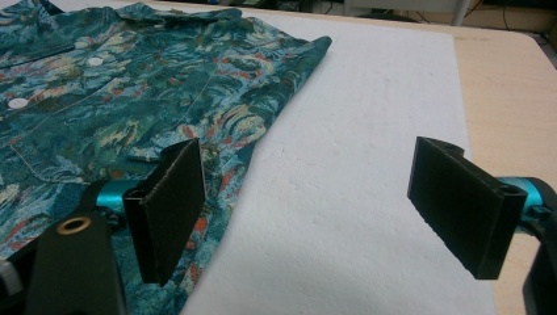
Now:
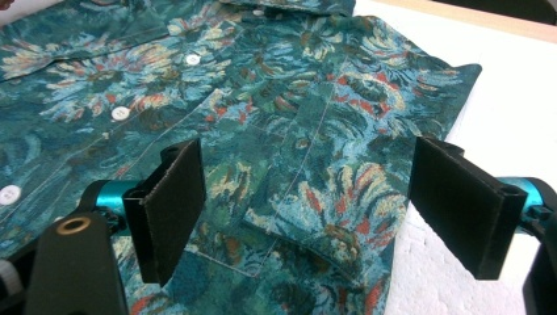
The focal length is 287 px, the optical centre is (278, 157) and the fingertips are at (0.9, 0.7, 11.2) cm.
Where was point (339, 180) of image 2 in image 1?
[211, 117]
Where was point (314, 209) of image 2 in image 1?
[188, 137]
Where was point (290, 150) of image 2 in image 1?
[175, 107]
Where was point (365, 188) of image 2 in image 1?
[230, 117]
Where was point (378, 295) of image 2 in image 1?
[231, 176]
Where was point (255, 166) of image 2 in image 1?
[143, 120]
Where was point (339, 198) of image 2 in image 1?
[210, 128]
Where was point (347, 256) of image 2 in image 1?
[208, 157]
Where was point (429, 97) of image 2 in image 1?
[291, 60]
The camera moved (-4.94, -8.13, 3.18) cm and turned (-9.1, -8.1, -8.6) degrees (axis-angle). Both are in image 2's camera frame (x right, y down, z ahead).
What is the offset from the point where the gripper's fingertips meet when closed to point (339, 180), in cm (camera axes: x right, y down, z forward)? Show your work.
In image 1: (211, 117)
Lens distortion: small
Without the rotation = (211, 117) rotated by (9.1, 8.1, 8.6) degrees = (261, 64)
Shift in y = 64 - 180 = -116 px
Pixels from centre = 64 - 157 = -93 px
Depth = (focal length * move down - pixels from centre * move ahead) / shift = (287 * (-8.13) - (-93) * 3.18) / (-116) = (-2333.31 - (-295.74)) / (-116) = -2037.57 / (-116) = 17.6 cm
Right of the camera = (x - centre x) * depth / focal length = (339 - 278) * 17.6 / 287 = 3.7 cm
Down from the camera = (y - centre y) * depth / focal length = (180 - 157) * 17.6 / 287 = 1.4 cm
From the fingertips = (right, down, depth) - fingertips = (3.7, 1.4, 17.6) - (0.9, 0.7, 11.2) = (2.8, 0.7, 6.4) cm
Would closing now pinch that exact spot? no
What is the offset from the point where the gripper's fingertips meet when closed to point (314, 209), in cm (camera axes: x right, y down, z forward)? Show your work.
In image 1: (188, 137)
Lens distortion: small
Without the rotation = (188, 137) rotated by (9.1, 8.1, 8.6) degrees = (236, 82)
Shift in y = 82 - 209 = -127 px
Pixels from centre = 82 - 157 = -75 px
Depth = (focal length * move down - pixels from centre * move ahead) / shift = (287 * (-8.13) - (-75) * 3.18) / (-127) = (-2333.31 - (-238.5)) / (-127) = -2094.81 / (-127) = 16.5 cm
Right of the camera = (x - centre x) * depth / focal length = (314 - 278) * 16.5 / 287 = 2.1 cm
Down from the camera = (y - centre y) * depth / focal length = (209 - 157) * 16.5 / 287 = 3.0 cm
From the fingertips = (right, down, depth) - fingertips = (2.1, 3.0, 16.5) - (0.9, 0.7, 11.2) = (1.2, 2.3, 5.3) cm
Would closing now pinch that exact spot? no
